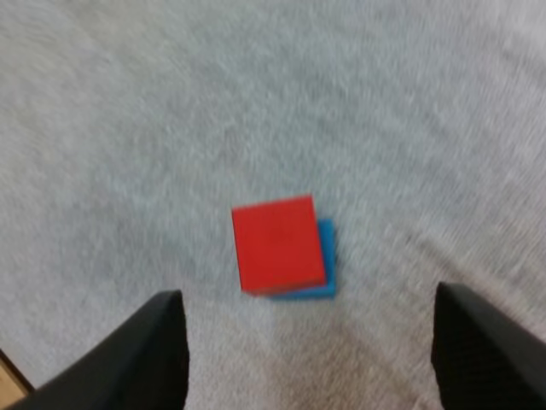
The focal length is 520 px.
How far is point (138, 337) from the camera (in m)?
0.09
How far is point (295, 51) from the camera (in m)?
0.34
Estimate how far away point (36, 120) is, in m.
0.35
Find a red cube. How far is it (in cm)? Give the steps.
Position in the image: (277, 243)
Endpoints: (236, 254), (320, 239)
Apparent size = sqrt((320 - 236)^2 + (254 - 239)^2) = 85 px
Real size: about 4.2 cm
Distance from the camera = focal length * real size / apparent size = 520 * 4.2 / 85 = 25.7 cm
